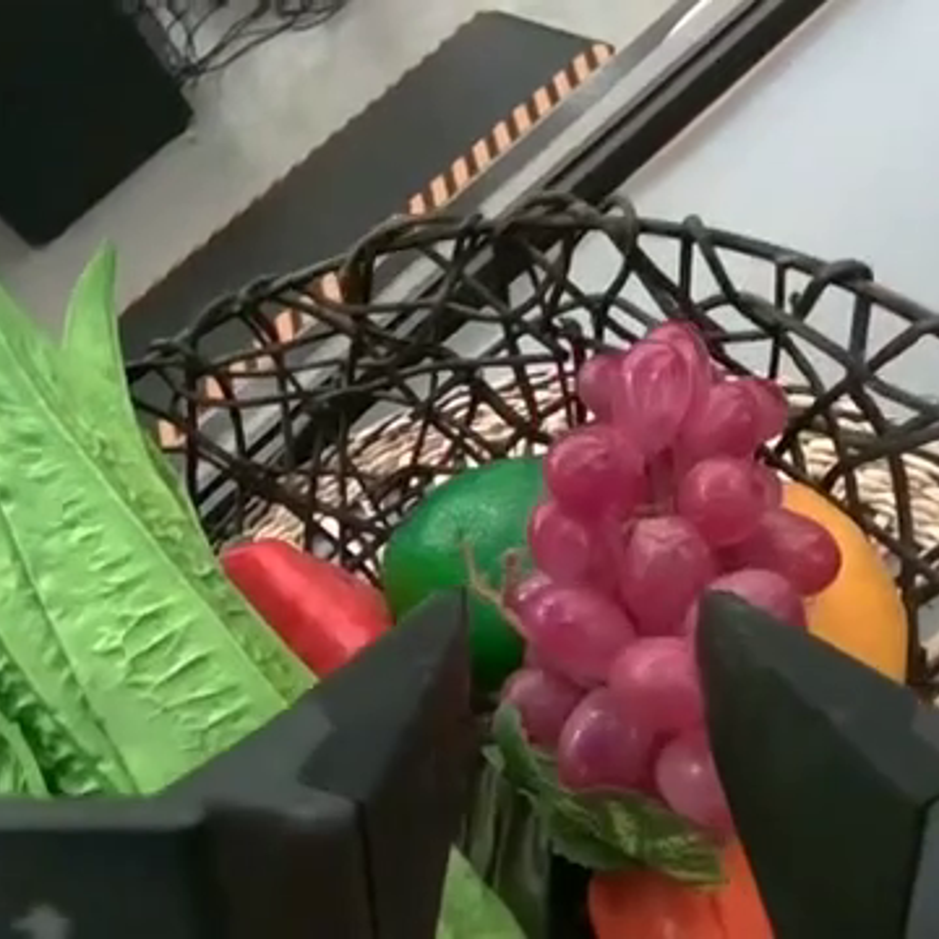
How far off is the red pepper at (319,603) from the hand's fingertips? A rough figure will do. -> 0.13 m.
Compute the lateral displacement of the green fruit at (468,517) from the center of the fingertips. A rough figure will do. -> 0.02 m to the left.
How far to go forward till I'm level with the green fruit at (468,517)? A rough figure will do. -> 0.11 m.
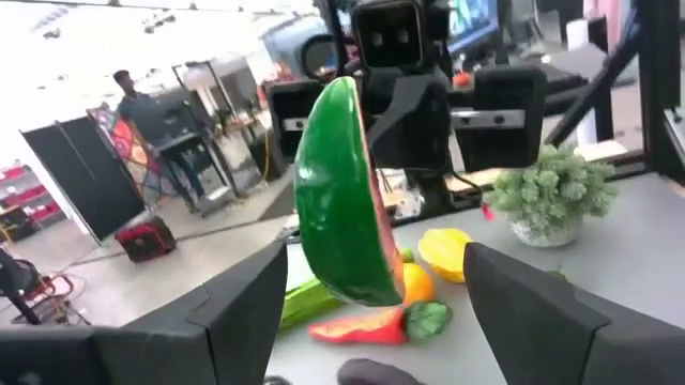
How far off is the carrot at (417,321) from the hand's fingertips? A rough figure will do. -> 0.34 m.
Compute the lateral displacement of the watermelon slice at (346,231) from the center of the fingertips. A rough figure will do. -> 0.01 m to the left.
